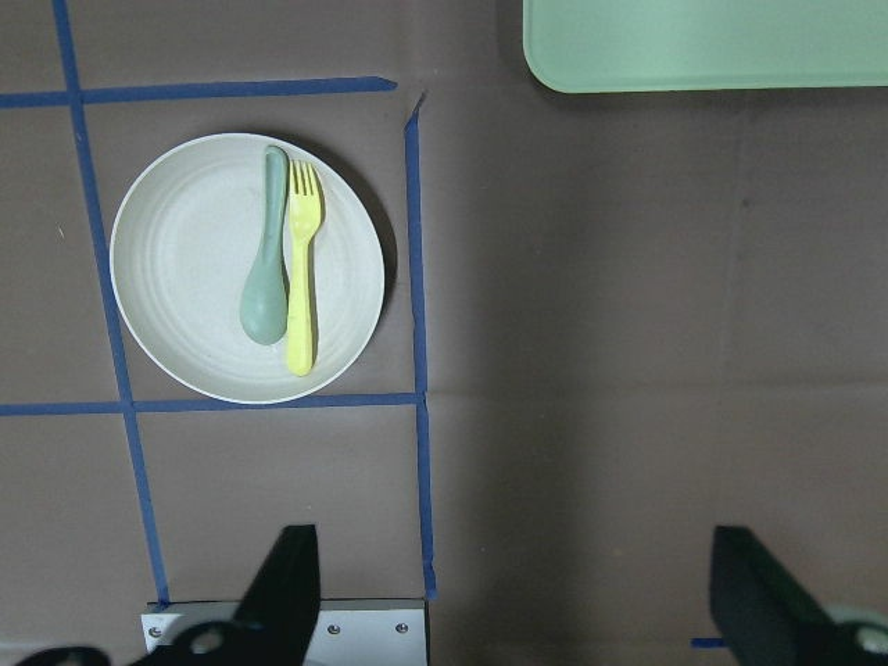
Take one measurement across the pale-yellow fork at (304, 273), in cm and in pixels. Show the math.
True span ≈ 16.1 cm
Edge pixels: (304, 375), (306, 163)
Apparent span = √((306 - 304)² + (375 - 163)²) = 212 px
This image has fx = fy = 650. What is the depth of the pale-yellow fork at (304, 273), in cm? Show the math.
Depth = focal length × true span / apparent span = 650 × 16.1 / 212 = 49.4 cm
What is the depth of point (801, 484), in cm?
54.8
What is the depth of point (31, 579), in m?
0.58
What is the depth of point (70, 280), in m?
0.50
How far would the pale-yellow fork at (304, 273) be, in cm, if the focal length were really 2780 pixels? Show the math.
Depth = focal length × true span / apparent span = 2780 × 16.1 / 212 = 211.1 cm
